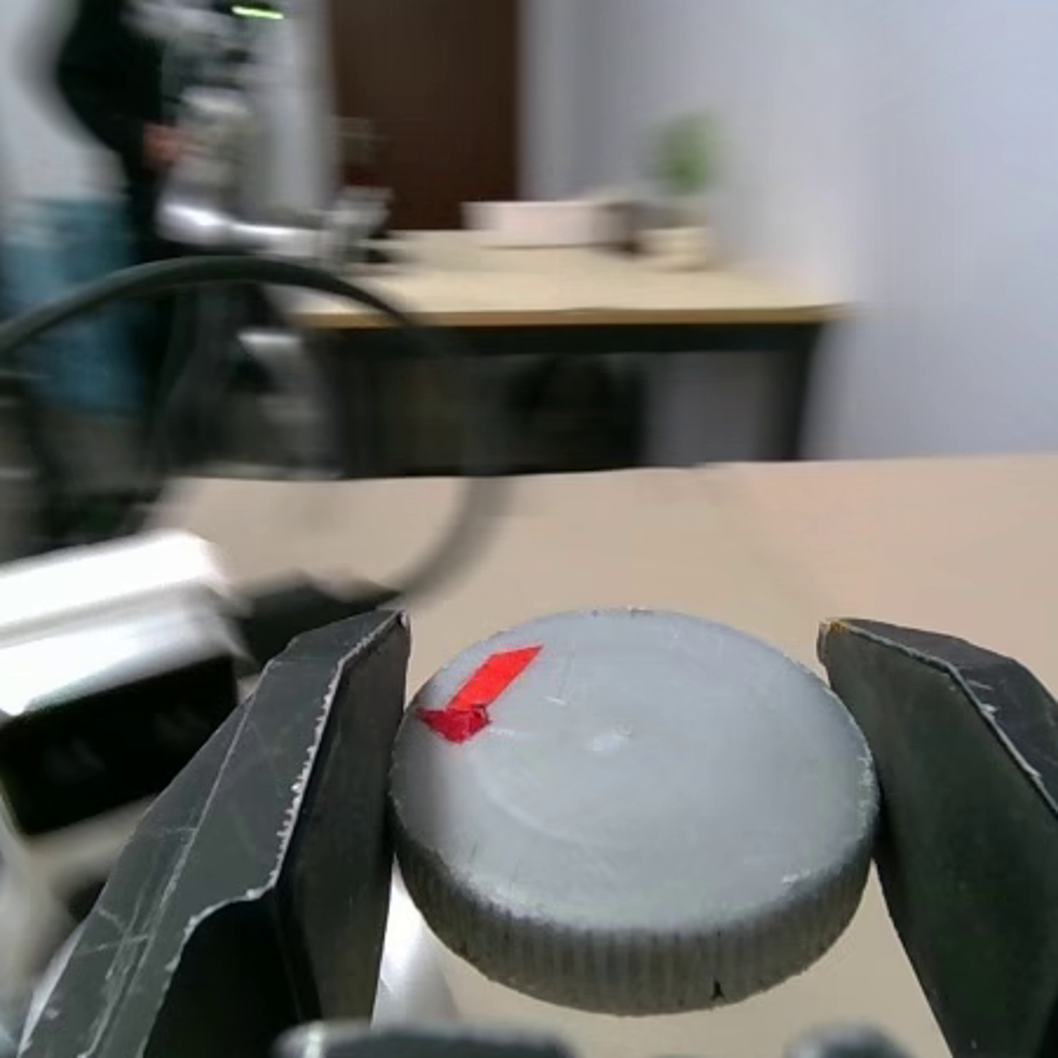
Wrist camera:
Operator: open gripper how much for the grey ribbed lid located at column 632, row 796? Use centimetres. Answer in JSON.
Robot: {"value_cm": 4.2}
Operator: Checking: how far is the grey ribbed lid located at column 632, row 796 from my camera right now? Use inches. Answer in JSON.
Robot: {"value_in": 3.2}
